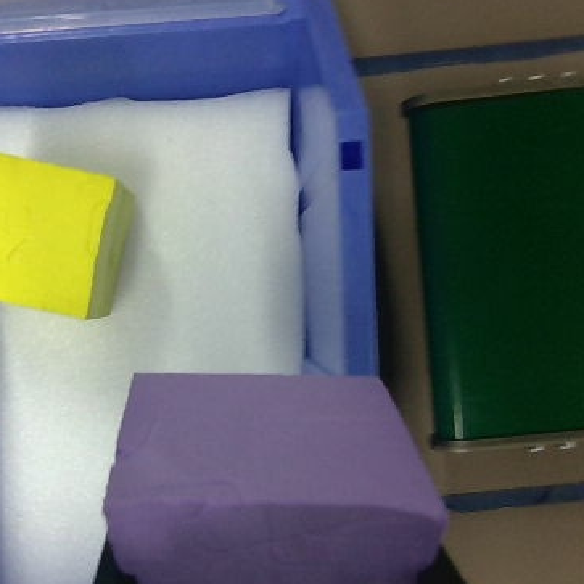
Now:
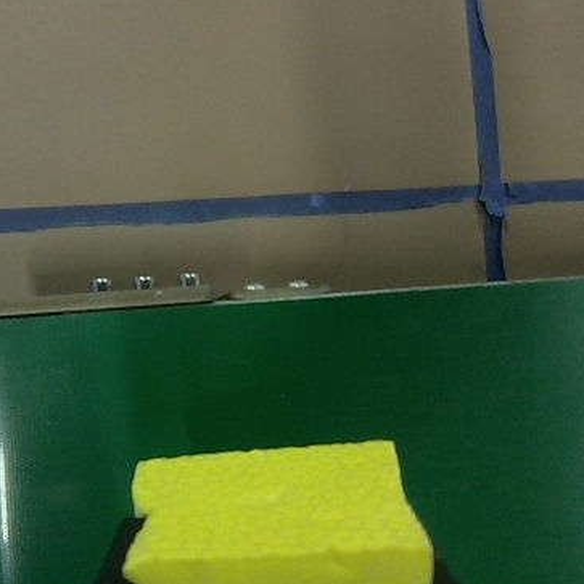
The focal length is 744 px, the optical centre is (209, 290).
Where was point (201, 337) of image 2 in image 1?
out of view
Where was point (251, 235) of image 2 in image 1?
[574, 66]
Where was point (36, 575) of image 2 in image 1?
[481, 272]
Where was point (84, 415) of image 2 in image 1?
[507, 166]
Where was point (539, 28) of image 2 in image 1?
out of view
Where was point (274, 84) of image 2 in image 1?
out of view
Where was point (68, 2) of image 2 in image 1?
out of view
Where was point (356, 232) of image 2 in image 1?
out of view
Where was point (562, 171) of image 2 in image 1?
out of view
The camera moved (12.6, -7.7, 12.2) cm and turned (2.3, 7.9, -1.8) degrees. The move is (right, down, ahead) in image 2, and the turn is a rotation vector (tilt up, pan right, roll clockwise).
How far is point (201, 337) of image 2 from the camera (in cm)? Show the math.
Match in image 1: out of view, so can't triangulate
Estimated depth ≈ 23.3 cm
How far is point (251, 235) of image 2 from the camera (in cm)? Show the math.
Match in image 1: (574, 66)
Lens distortion: small
Without the rotation = (574, 66) rotated by (-2.3, -7.9, 1.8) degrees = (457, 119)
Disparity in x = 457 - 251 = 206 px
Pixels from centre = 457 - 209 = 248 px
Depth = (focal length * move right - pixels from centre * move ahead) / disparity = (744 * 12.6 - 248 * 12.2) / 206 = (9374.4 - 3025.6) / 206 = 6348.8 / 206 = 30.8 cm
